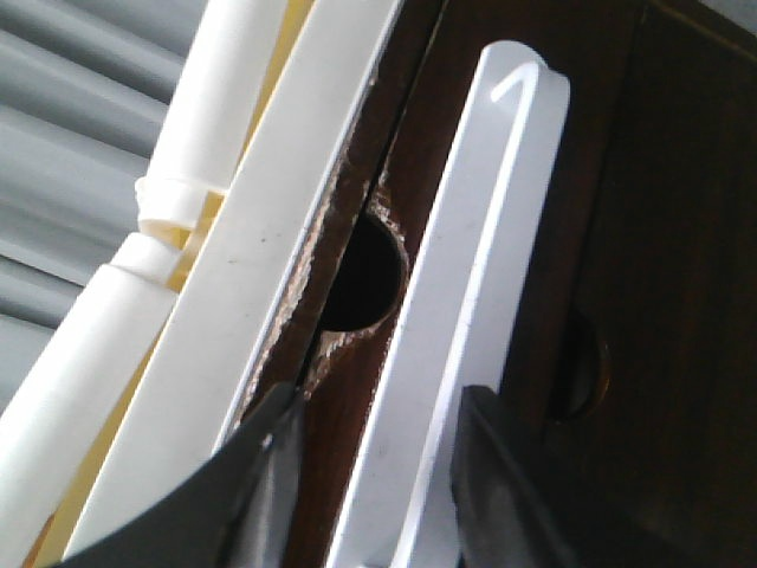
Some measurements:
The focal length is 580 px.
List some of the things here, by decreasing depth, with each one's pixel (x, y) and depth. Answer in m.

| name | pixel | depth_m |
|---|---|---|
| white cylindrical tube | [198, 149] | 0.187 |
| long white plastic bar | [461, 299] | 0.173 |
| long white plastic bar | [185, 402] | 0.169 |
| white cylindrical tube | [55, 418] | 0.161 |

